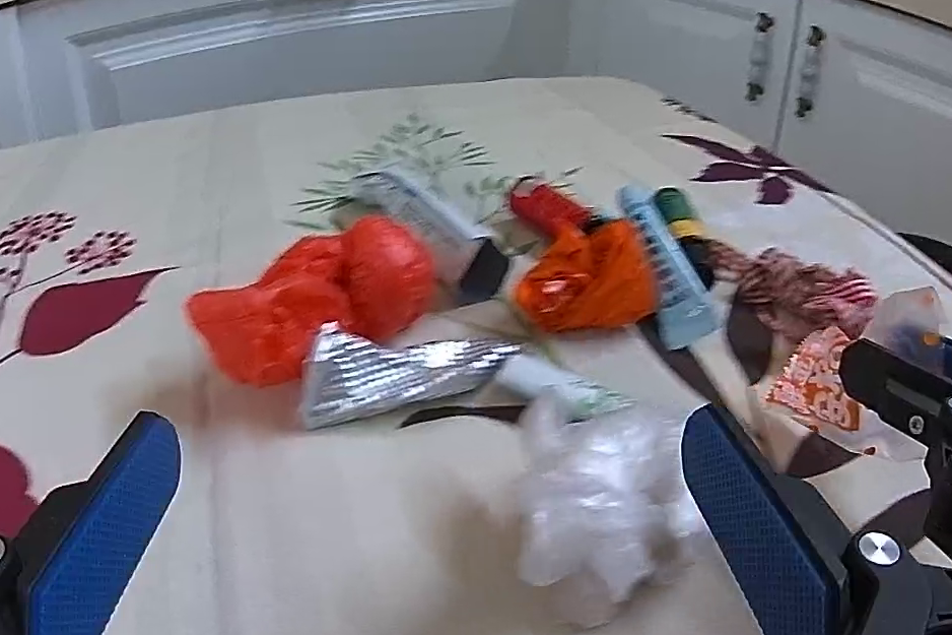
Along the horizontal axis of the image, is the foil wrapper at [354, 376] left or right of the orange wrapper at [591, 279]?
left

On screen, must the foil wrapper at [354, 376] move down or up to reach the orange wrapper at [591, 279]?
up

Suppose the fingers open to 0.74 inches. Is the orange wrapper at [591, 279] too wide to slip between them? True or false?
True.

